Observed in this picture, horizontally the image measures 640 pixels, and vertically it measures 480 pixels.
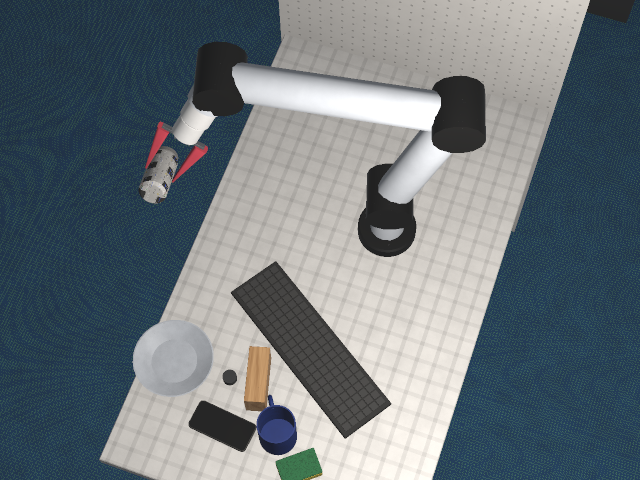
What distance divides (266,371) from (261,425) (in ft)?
0.387

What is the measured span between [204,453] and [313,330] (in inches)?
14.49

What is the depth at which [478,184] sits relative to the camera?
2.896 meters

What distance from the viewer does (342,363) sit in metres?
2.694

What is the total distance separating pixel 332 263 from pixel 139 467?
64.3 cm

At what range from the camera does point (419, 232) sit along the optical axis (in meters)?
2.845

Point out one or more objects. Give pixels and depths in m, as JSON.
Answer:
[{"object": "block", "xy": [257, 378], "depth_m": 2.623}, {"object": "keyboard", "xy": [311, 349], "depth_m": 2.711}]

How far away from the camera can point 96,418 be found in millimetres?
3389

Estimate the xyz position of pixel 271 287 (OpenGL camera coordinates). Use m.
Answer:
(-0.112, -0.110, -2.772)

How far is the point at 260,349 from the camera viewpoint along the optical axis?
2.651 meters

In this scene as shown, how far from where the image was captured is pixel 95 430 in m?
3.375

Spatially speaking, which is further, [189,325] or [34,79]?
[34,79]

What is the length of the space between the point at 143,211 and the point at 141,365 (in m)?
1.038

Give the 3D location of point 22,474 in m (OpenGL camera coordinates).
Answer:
(-0.826, -0.651, -3.325)

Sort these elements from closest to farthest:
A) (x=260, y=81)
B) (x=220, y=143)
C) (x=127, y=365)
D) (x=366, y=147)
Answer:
(x=260, y=81), (x=366, y=147), (x=127, y=365), (x=220, y=143)

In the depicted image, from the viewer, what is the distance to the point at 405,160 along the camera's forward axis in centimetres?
249.5

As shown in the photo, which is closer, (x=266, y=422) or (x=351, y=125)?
(x=266, y=422)

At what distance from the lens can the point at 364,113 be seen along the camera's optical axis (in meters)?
2.355
